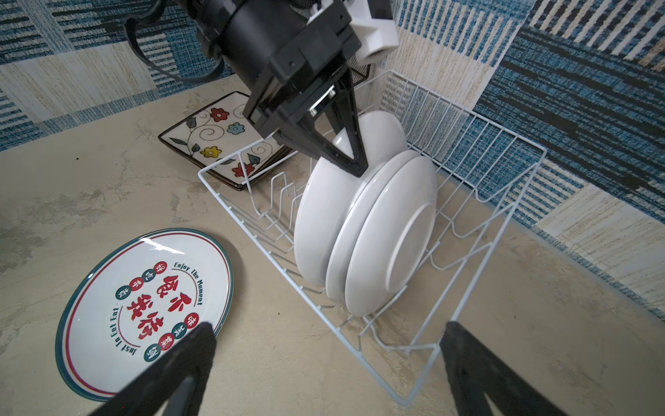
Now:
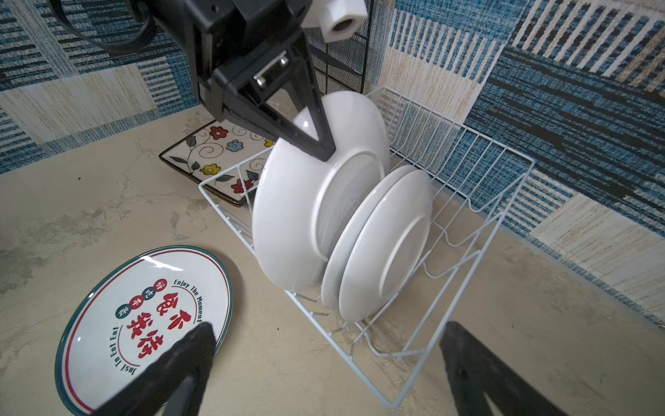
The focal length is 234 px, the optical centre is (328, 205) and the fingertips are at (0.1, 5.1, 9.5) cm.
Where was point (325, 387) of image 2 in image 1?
[325, 371]
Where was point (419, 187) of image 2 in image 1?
[423, 176]
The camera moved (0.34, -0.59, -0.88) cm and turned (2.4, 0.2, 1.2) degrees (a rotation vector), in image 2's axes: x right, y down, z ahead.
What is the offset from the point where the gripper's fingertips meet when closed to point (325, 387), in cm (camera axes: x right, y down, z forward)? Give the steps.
In image 1: (325, 371)
Lens distortion: small
Corrected for the turn = (325, 371) rotated by (-2.4, -0.2, -1.2) degrees = (328, 386)
Shift in x = 328 - 325 = 3 px, too small to triangulate
Estimated depth ≈ 29.9 cm
Right of the camera ≈ -0.5 cm
Down from the camera ≈ 21.6 cm
Offset = (right, down, depth) - fingertips = (-0.5, 21.6, 29.9) - (0.1, 5.1, 9.5) = (-0.6, 16.5, 20.4) cm
Between the fingers? no
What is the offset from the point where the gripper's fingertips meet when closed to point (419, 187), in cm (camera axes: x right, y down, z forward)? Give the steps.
In image 1: (423, 176)
Lens distortion: small
Corrected for the turn = (423, 176) rotated by (-2.4, -0.2, -1.2) degrees = (421, 184)
Shift in y = 184 - 187 = -3 px, too small to triangulate
Estimated depth ≈ 28.2 cm
Right of the camera ≈ 11.0 cm
Down from the camera ≈ -2.0 cm
Offset = (right, down, depth) - fingertips = (11.0, -2.0, 28.2) - (0.1, 5.1, 9.5) = (10.9, -7.1, 18.7) cm
Between the fingers? no
